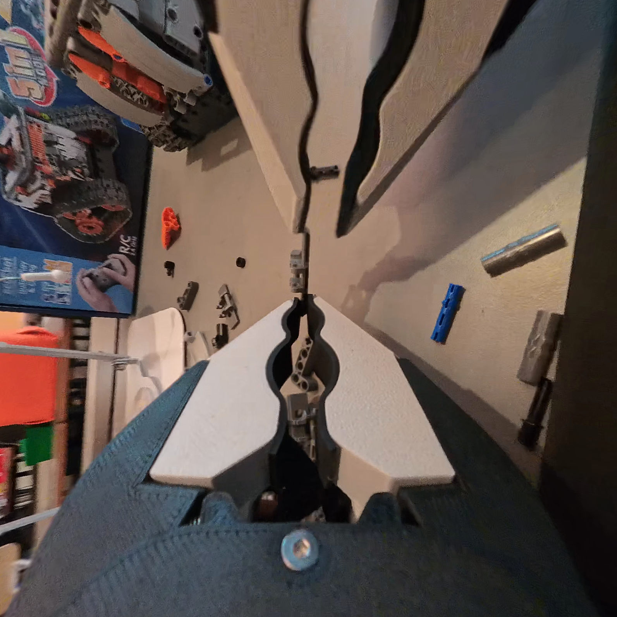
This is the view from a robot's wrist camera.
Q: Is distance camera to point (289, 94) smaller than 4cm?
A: No
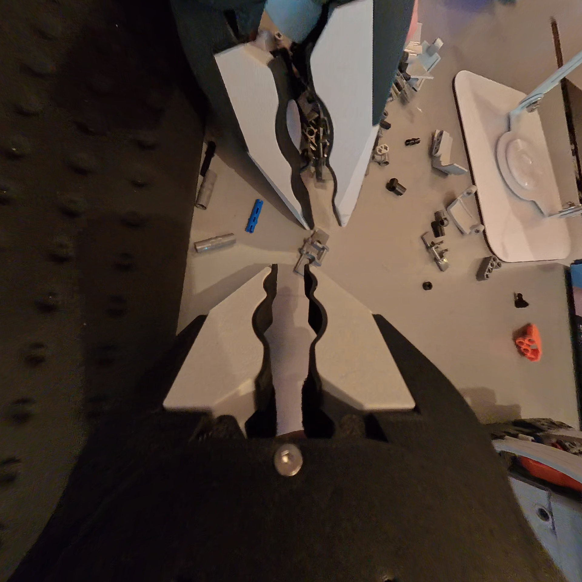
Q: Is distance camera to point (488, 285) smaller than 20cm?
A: No
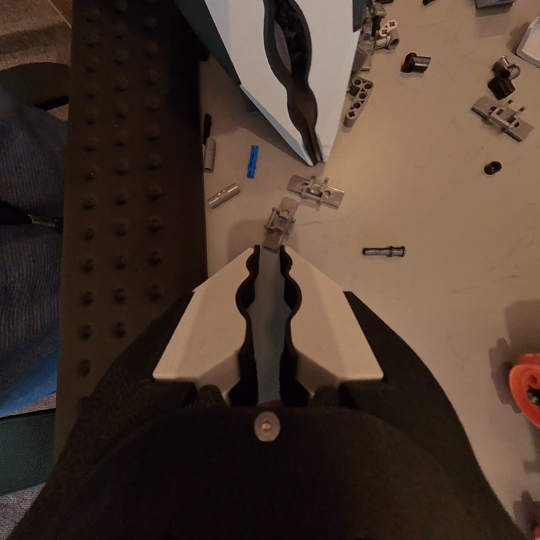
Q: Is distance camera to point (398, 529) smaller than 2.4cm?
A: No
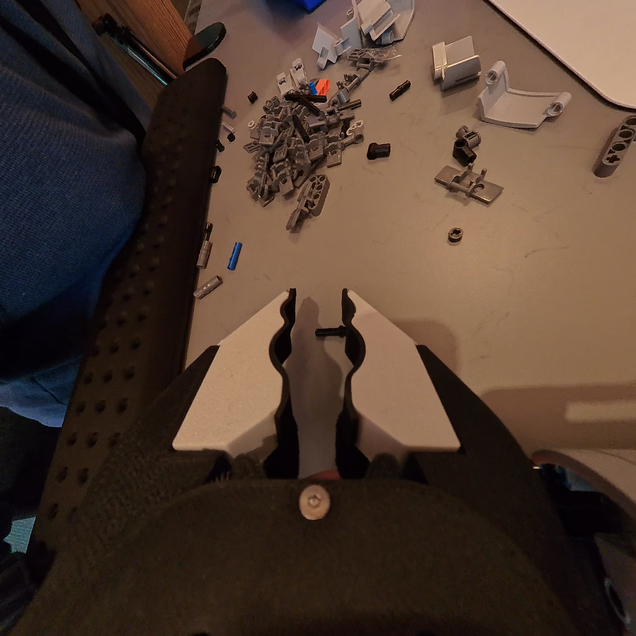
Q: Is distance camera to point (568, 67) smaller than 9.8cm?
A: No
